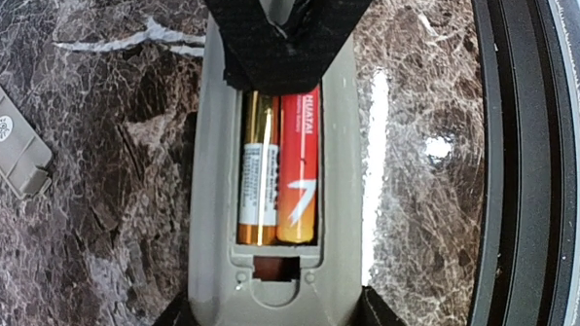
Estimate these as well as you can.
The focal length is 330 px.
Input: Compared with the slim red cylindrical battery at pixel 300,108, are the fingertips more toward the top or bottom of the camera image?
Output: bottom
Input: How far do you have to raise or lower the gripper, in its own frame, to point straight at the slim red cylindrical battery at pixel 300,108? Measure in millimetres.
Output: 56 mm up
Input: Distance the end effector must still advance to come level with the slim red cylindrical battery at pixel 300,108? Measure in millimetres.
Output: 21 mm
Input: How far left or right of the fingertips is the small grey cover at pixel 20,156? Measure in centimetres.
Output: 9.9 cm left
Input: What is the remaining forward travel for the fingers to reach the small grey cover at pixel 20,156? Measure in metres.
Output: 0.028 m
